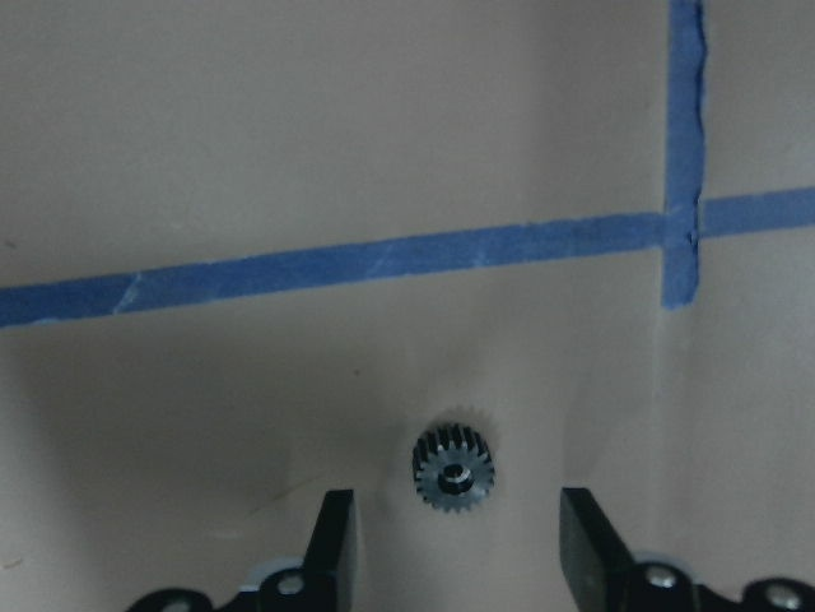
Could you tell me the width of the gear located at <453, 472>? 2.1 cm
